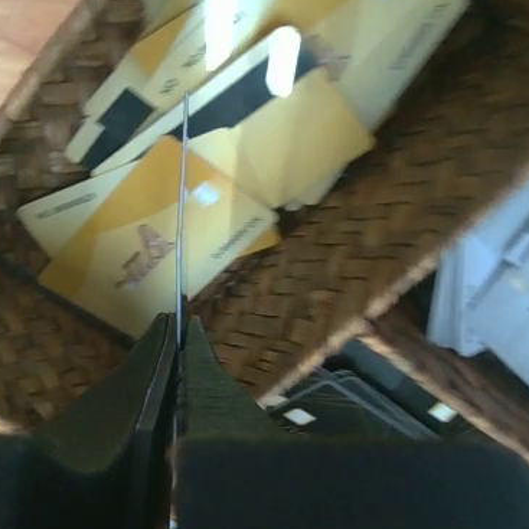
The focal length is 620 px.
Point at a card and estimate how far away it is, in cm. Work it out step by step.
Position in the image: (108, 271)
Edges: (104, 200), (202, 287)
Apparent span = √((202 − 104)² + (287 − 200)²) = 131 px
True span ≈ 5.3 cm
Depth = focal length × true span ÷ apparent span = 620 × 5.3 ÷ 131 = 25.1 cm
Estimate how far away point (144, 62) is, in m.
0.20
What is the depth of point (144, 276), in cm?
24.7
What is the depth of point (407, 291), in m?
0.24
